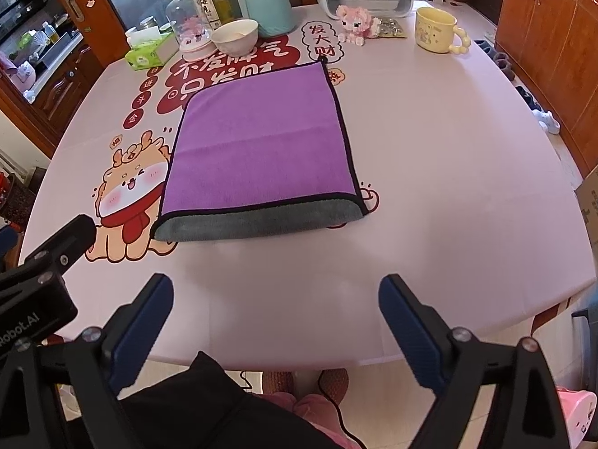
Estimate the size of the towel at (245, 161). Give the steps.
Physical size ≈ 29.6 cm
Opposite edges: (164, 182), (347, 137)
Apparent size = √((347 − 164)² + (182 − 137)²) = 188 px
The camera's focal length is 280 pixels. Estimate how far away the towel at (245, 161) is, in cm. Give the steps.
Depth = focal length × physical size / apparent size = 280 × 29.6 / 188 = 44.1 cm
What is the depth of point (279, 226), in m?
0.340
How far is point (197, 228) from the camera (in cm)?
35.8
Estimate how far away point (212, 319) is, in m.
0.309
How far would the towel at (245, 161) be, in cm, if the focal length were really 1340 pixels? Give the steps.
Depth = focal length × physical size / apparent size = 1340 × 29.6 / 188 = 211.0 cm
